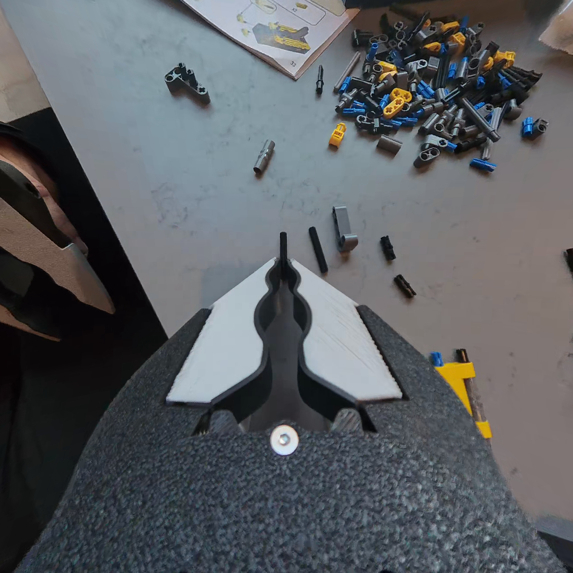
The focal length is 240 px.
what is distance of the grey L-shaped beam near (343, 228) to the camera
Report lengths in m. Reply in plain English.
The grey L-shaped beam near (343, 228) sits 0.154 m from the camera.
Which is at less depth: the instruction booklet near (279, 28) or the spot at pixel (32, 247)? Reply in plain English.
Of the instruction booklet near (279, 28) and the spot at pixel (32, 247), the shallower in depth is the spot at pixel (32, 247).
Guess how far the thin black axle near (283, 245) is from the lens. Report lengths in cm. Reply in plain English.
The distance from the camera to the thin black axle near (283, 245) is 15.3 cm.
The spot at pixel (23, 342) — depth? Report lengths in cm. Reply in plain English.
Looking through the camera, the spot at pixel (23, 342) is about 21.6 cm away.
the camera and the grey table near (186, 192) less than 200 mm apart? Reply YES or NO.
YES
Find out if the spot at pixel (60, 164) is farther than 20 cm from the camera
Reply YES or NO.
YES
